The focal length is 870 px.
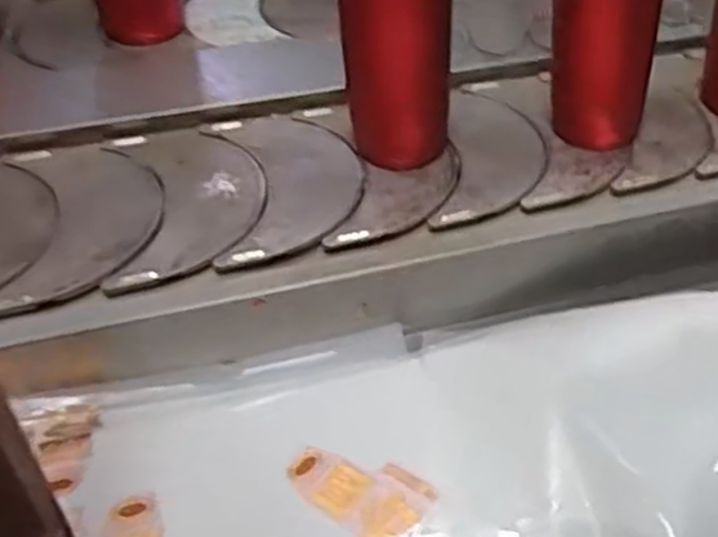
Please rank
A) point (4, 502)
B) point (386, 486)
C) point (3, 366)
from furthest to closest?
1. point (3, 366)
2. point (386, 486)
3. point (4, 502)

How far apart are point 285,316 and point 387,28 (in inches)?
8.44

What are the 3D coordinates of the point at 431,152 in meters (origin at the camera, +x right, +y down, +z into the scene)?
(0.058, -0.093, 0.691)

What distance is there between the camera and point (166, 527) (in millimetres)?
519

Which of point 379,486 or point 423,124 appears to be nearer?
point 379,486

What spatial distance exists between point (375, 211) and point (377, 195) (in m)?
0.020

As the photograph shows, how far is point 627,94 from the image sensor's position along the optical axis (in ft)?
2.213

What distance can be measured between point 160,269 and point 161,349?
5.9 centimetres

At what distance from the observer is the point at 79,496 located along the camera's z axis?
21.40 inches

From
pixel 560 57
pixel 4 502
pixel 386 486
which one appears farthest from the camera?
pixel 560 57

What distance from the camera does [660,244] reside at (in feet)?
2.073

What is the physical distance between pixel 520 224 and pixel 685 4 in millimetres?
341

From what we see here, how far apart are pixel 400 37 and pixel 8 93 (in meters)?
0.455

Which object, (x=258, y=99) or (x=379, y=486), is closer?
(x=379, y=486)

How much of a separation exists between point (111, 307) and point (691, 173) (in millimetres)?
442

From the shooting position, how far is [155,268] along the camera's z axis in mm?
641

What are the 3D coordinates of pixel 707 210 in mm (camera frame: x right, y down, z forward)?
(263, -43, 627)

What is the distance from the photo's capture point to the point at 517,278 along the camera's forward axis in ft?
2.059

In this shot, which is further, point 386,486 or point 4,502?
point 386,486

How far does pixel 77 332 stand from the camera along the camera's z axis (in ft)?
1.972

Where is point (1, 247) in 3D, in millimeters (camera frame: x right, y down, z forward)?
(-250, -17, 667)

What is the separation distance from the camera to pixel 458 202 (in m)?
0.662

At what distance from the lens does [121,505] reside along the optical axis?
1.756 feet
